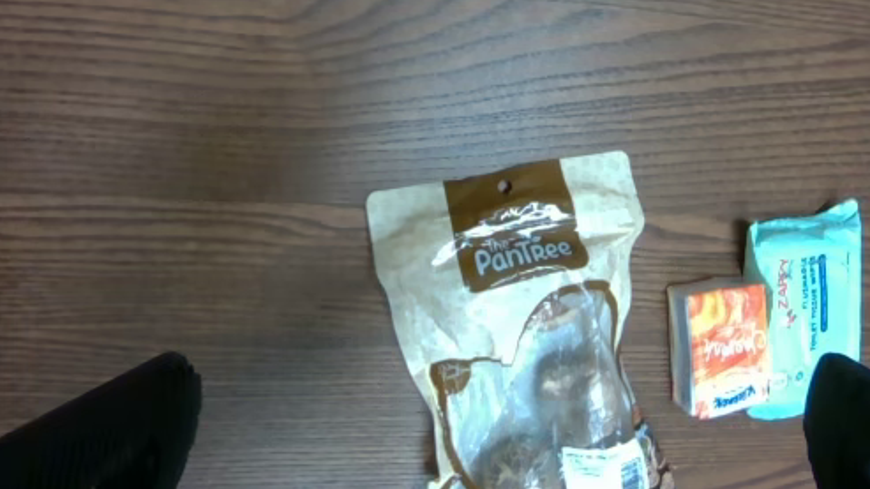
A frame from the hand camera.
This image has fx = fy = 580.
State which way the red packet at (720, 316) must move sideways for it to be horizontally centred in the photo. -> Left
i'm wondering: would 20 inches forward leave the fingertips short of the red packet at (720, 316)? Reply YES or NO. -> NO
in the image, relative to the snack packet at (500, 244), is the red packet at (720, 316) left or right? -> Right
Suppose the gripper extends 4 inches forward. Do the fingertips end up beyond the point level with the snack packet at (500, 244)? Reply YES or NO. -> NO
